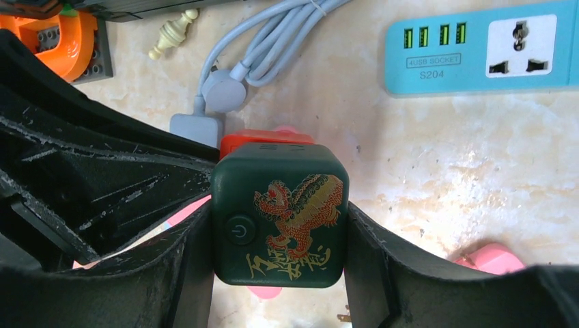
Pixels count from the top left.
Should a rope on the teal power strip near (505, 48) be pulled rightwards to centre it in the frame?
no
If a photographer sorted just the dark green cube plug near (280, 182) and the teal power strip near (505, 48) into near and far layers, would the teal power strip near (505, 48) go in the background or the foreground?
the background
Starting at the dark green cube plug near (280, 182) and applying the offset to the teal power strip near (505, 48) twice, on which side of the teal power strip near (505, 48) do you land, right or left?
right
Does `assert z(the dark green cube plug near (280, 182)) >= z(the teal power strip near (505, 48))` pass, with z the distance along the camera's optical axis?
no
